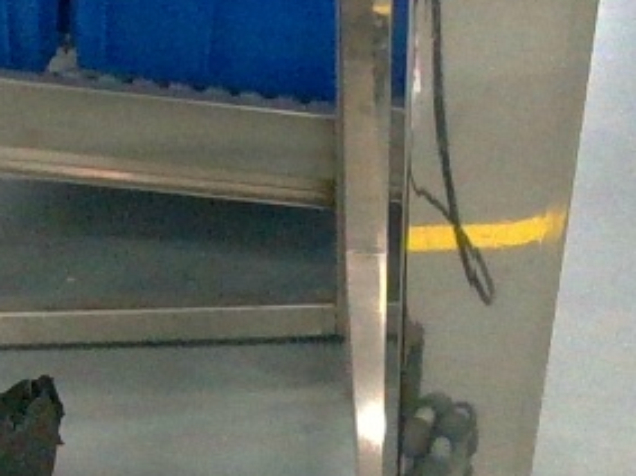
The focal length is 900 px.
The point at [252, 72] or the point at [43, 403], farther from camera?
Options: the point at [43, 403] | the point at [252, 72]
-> the point at [252, 72]
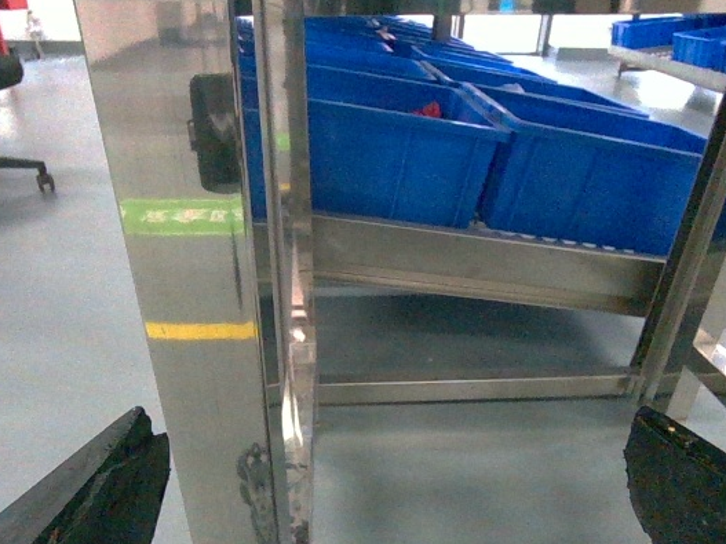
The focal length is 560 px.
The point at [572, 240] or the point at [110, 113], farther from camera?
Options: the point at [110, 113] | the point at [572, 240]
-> the point at [572, 240]
